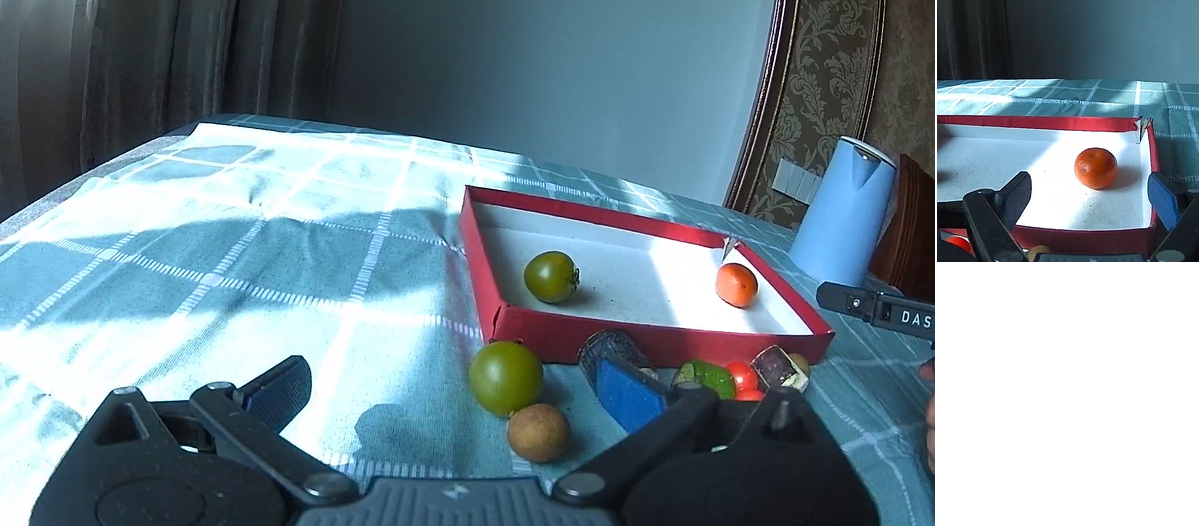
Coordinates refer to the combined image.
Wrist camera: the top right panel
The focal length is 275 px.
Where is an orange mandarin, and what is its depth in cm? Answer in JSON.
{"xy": [1096, 169], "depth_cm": 25.9}
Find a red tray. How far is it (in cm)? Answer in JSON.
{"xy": [1085, 234], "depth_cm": 17.5}
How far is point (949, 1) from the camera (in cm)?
96.7
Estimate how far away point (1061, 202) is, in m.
0.253
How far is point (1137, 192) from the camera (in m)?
0.260
